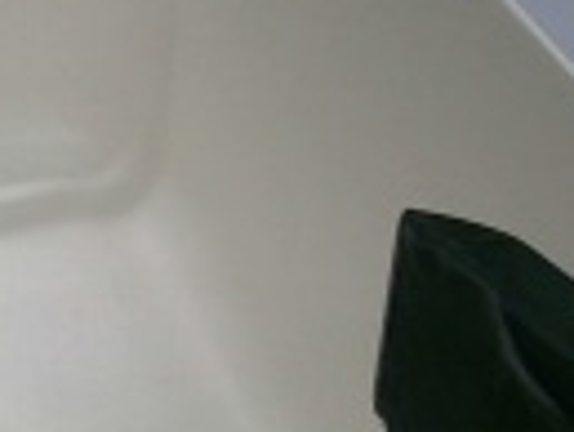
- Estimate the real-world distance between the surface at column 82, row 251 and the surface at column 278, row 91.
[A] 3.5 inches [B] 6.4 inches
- [A]
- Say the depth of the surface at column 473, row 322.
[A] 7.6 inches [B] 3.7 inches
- [B]
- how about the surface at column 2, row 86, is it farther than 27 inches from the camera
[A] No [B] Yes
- [A]
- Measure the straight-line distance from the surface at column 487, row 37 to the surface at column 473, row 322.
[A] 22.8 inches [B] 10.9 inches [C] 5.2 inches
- [C]
